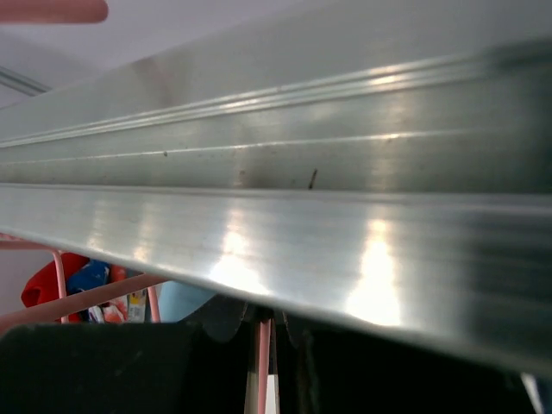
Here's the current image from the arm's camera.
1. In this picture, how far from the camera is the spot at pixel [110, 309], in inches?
The spot at pixel [110, 309] sits 25.6 inches from the camera.
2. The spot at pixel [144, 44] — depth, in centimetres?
The estimated depth of the spot at pixel [144, 44] from the camera is 55.4 centimetres.
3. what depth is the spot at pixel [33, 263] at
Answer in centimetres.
The range from the camera to the spot at pixel [33, 263] is 81.3 centimetres.
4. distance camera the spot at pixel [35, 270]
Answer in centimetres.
Along the camera's viewing axis, the spot at pixel [35, 270] is 81.9 centimetres out.
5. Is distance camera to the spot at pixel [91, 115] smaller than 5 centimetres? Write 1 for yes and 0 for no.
0
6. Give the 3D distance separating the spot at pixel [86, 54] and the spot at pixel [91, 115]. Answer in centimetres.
The distance separating the spot at pixel [86, 54] and the spot at pixel [91, 115] is roughly 63.3 centimetres.
